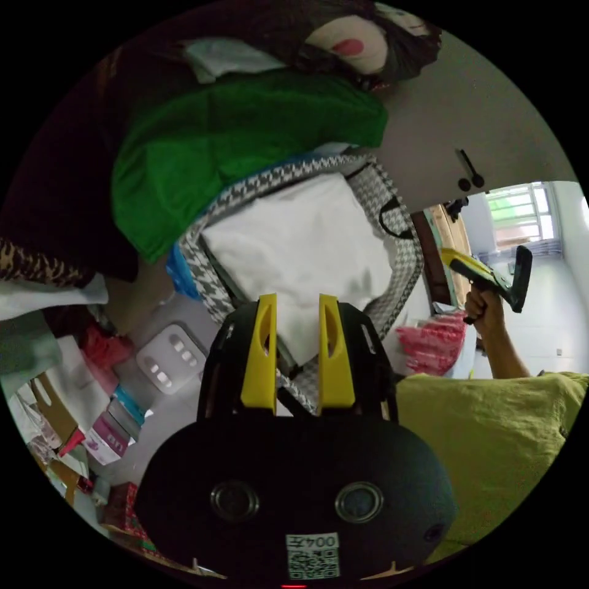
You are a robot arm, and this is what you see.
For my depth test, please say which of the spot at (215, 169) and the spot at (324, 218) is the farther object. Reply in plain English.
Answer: For the spot at (215, 169) versus the spot at (324, 218), the deeper object is the spot at (324, 218).
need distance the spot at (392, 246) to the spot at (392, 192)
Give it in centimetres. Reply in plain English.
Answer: Between the spot at (392, 246) and the spot at (392, 192), the distance is 12.7 cm.
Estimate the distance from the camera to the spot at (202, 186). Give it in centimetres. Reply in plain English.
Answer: The camera's distance to the spot at (202, 186) comes out to 14.2 cm.
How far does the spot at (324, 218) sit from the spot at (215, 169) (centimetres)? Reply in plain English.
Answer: The real-world distance between the spot at (215, 169) and the spot at (324, 218) is approximately 17.7 cm.
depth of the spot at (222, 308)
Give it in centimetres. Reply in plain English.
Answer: The spot at (222, 308) lies at roughly 15.2 cm from the camera.
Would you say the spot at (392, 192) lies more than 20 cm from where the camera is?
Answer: Yes.
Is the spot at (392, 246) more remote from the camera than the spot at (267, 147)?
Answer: Yes.
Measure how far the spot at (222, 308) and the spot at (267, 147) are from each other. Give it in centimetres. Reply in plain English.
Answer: The estimated distance from the spot at (267, 147) to the spot at (222, 308) is 21.8 cm.
